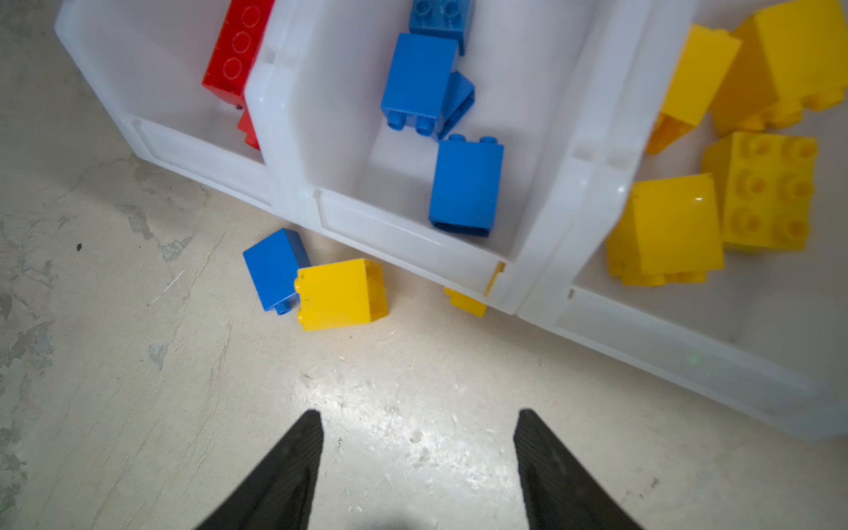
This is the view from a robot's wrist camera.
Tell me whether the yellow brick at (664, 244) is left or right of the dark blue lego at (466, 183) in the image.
right
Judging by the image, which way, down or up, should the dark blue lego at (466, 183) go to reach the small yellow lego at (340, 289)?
down
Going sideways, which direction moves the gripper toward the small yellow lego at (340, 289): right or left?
left
